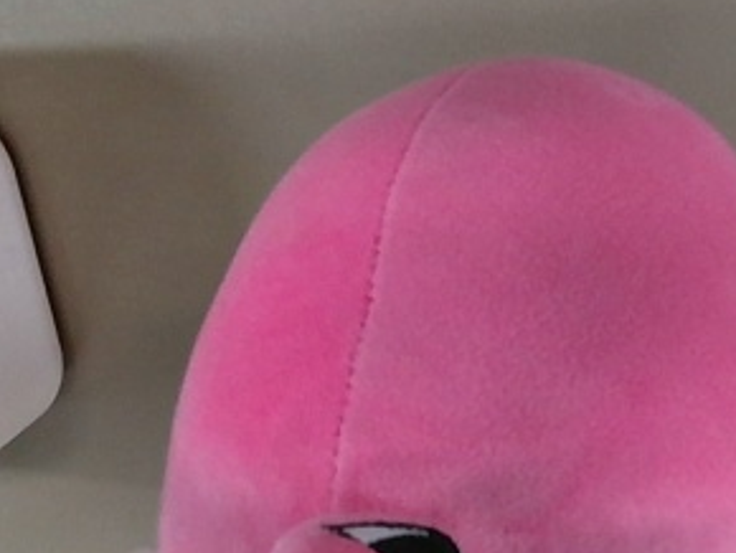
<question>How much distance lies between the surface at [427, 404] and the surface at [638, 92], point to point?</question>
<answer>It's about 98 mm.</answer>
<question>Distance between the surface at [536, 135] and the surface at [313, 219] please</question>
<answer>Around 45 mm.</answer>
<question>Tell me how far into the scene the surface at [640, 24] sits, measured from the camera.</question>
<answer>414 mm from the camera.</answer>
